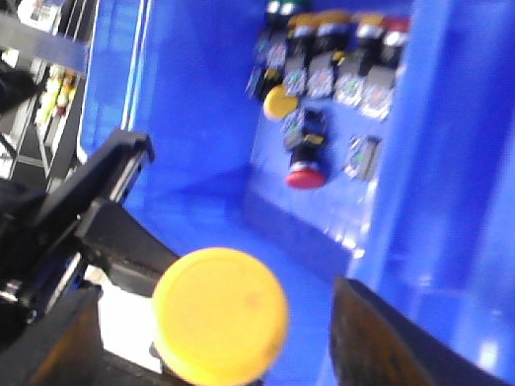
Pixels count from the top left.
the round red cap at (305, 179) separation from fingertips: 351mm
the yellow button at (220, 302) distance (gripper tips): 9mm
